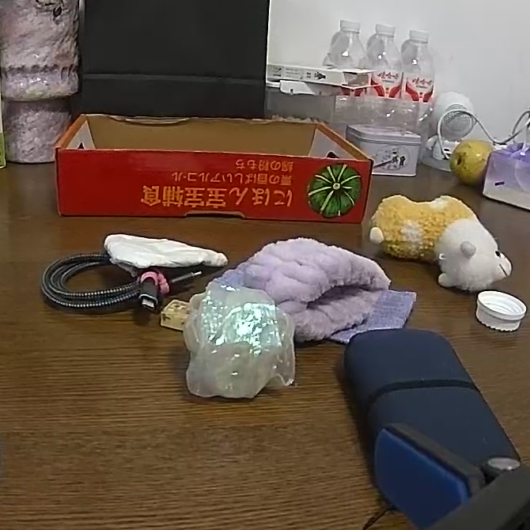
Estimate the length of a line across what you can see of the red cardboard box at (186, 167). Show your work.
Actual span ≈ 32.7 cm
Edge pixels: (56, 164), (370, 172)
Apparent span = √((370 − 56)² + (172 − 164)²) = 314 px
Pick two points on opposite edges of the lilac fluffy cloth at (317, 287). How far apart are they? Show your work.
Actual span ≈ 8.6 cm
Edge pixels: (265, 246), (361, 322)
Apparent span = √((361 − 265)² + (322 − 246)²) = 122 px
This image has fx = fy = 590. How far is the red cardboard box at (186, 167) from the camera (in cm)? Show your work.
Depth = focal length × actual span ÷ apparent span = 590 × 32.7 ÷ 314 = 61.4 cm
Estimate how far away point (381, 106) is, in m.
0.89
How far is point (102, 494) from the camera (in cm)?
26.2
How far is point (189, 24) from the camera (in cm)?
75.9
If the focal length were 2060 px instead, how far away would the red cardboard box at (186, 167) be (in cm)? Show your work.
Depth = focal length × actual span ÷ apparent span = 2060 × 32.7 ÷ 314 = 214.5 cm
